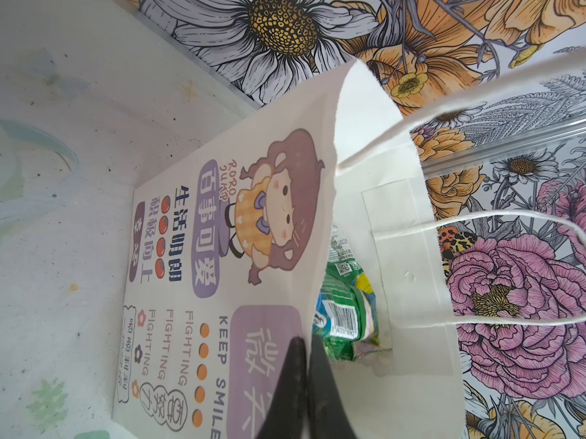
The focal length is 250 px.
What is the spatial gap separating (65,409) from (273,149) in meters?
0.271

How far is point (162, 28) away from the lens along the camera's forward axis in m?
0.366

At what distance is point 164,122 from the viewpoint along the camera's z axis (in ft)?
1.075

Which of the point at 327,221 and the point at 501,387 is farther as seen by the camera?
the point at 501,387

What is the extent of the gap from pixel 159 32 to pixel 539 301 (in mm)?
889

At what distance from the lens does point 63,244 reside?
0.235 m

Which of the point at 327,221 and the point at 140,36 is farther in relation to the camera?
the point at 140,36

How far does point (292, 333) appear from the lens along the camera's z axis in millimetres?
99

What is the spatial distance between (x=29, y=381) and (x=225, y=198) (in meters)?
0.217

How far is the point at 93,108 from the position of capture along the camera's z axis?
0.883 feet

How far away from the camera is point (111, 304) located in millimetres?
255

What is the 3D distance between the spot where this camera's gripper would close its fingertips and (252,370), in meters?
0.035

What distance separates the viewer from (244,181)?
0.140m

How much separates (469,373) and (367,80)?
75.3cm

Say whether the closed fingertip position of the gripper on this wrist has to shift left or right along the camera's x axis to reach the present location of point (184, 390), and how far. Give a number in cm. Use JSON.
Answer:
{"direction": "left", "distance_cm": 6.9}

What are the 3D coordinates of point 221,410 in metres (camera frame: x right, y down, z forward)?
(-0.036, 0.090, 0.130)

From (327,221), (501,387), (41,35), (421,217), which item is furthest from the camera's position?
(501,387)

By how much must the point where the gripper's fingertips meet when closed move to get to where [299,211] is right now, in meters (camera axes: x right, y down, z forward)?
(-0.002, -0.051, 0.011)

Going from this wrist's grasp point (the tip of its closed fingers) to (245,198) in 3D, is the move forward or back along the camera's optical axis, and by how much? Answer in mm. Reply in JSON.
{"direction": "forward", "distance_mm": 41}

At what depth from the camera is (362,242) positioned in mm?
225

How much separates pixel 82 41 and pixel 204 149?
22.7 cm

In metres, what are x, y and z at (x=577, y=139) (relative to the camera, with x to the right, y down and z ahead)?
(0.674, -0.177, 0.541)

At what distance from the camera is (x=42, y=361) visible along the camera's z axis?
0.215 metres

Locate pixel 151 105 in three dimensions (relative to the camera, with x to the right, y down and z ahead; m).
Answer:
(-0.176, -0.134, 0.317)

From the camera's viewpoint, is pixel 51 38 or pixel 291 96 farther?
pixel 51 38

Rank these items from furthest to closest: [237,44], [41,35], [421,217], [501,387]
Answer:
1. [501,387]
2. [237,44]
3. [41,35]
4. [421,217]

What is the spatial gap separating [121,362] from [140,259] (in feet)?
0.290
